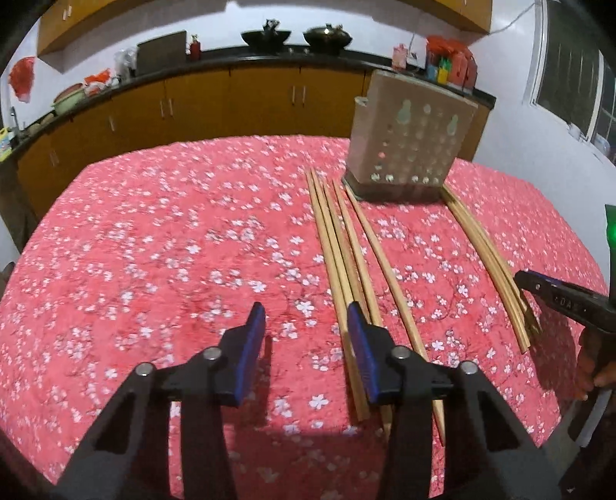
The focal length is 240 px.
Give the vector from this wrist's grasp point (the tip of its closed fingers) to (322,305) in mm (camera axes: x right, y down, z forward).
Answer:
(11, 5, 36)

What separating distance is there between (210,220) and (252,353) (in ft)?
0.545

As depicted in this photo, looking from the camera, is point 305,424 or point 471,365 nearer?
point 471,365

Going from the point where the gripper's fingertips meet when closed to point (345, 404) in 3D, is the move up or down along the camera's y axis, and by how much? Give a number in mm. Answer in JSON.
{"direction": "down", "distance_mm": 58}

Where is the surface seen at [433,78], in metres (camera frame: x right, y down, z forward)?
(1.042, -1.429, 1.355)

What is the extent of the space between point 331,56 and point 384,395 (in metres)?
1.616

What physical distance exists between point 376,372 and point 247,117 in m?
1.409

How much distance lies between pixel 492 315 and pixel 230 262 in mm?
241

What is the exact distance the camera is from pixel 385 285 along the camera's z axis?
183mm

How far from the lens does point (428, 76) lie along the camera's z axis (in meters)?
1.365

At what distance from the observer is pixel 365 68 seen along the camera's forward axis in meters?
1.035

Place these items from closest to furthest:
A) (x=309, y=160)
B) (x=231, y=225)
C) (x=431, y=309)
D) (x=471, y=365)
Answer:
(x=471, y=365)
(x=431, y=309)
(x=231, y=225)
(x=309, y=160)

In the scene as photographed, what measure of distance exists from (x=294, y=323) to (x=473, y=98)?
201.8cm

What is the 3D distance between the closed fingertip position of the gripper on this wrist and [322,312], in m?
0.036

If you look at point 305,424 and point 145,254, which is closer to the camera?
point 305,424

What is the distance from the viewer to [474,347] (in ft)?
0.474

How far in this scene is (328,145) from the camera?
35.9 cm

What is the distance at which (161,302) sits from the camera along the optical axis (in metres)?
0.153

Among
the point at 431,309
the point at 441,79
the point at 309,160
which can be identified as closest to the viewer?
the point at 431,309

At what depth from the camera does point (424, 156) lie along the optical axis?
0.743ft

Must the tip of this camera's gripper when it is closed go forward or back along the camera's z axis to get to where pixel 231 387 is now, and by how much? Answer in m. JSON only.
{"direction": "back", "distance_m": 0.068}

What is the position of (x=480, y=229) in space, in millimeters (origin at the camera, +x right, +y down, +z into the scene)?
(227, -28, 249)

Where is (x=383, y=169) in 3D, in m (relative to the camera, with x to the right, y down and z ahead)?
(0.081, -0.087, 0.233)

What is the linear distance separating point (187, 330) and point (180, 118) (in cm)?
138.7

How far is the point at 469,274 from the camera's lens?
0.649 ft

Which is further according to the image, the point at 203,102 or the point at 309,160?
the point at 203,102

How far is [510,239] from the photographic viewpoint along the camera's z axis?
0.248m
